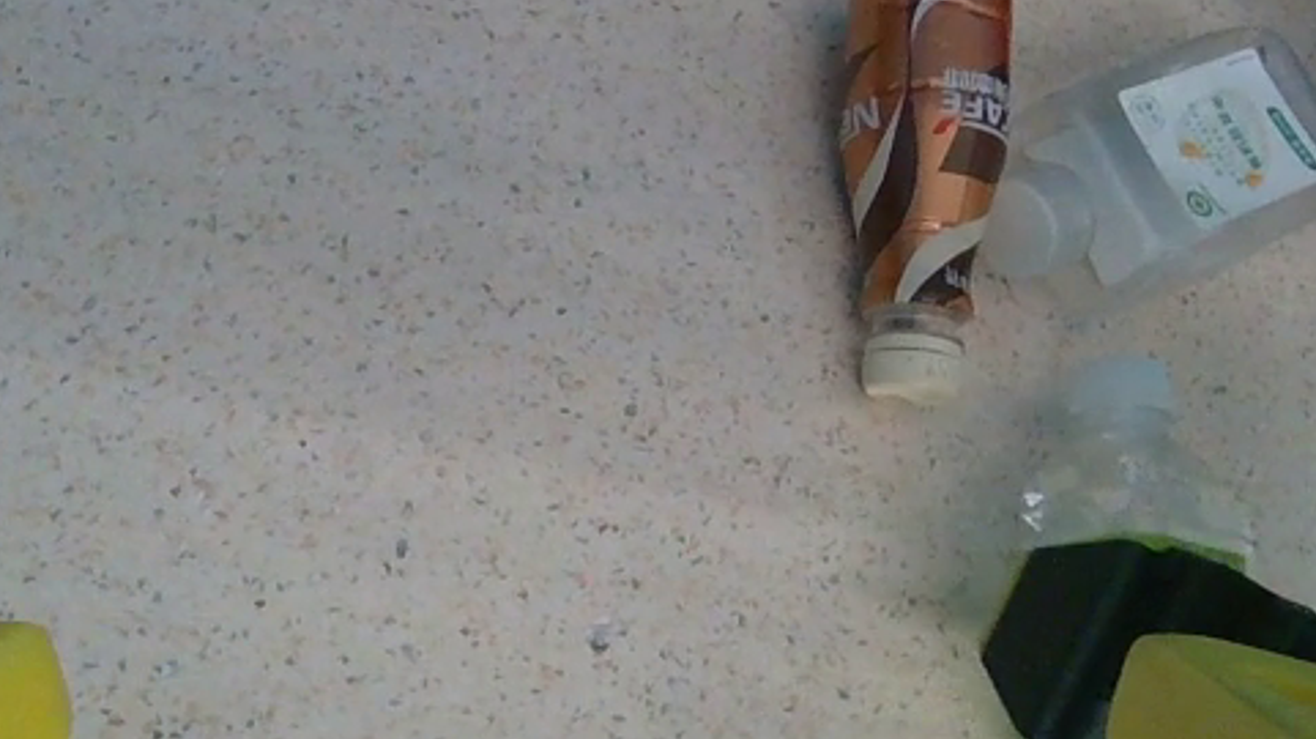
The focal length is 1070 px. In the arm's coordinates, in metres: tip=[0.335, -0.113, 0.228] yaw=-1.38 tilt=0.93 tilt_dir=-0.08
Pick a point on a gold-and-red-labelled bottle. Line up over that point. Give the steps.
Gold-and-red-labelled bottle: at (928, 42)
Spot straight below the gripper: (309, 732)
Gap right in the image ≈ 0.179 m
Gap up in the image ≈ 0.221 m
Image right, in the arm's axes = (cos(yaw), sin(yaw)) = (cos(-1.38), sin(-1.38)) = (0.190, -0.982)
Image up, in the arm's axes = (-sin(yaw), cos(yaw)) = (0.982, 0.190)
Move = gap right · image right + gap up · image up = 0.179 · (0.190, -0.982) + 0.221 · (0.982, 0.190) = (0.251, -0.134) m
Target = tip + move = (0.335, -0.113) + (0.251, -0.134) = (0.586, -0.247) m
Length of the move = √(0.251² + (-0.134)²) = 0.285 m
Lined up already (within 0.02 m)? 0.285 ≥ 0.02, so no
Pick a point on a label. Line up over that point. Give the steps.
Label: at (1218, 130)
Spot straight below the gripper: (309, 732)
Gap right in the image ≈ 0.313 m
Gap up in the image ≈ 0.217 m
Image right, in the arm's axes = (cos(yaw), sin(yaw)) = (cos(-1.38), sin(-1.38)) = (0.190, -0.982)
Image up, in the arm's axes = (-sin(yaw), cos(yaw)) = (0.982, 0.190)
Move = gap right · image right + gap up · image up = 0.313 · (0.190, -0.982) + 0.217 · (0.982, 0.190) = (0.273, -0.266) m
Target = tip + move = (0.335, -0.113) + (0.273, -0.266) = (0.608, -0.379) m
Length of the move = √(0.273² + (-0.266)²) = 0.381 m
Lined up already (within 0.02 m)? 0.381 ≥ 0.02, so no
